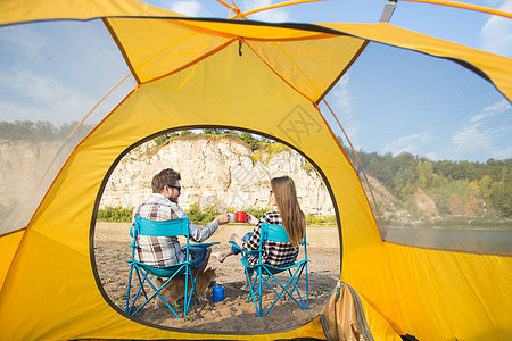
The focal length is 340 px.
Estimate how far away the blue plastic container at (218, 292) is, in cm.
328.8
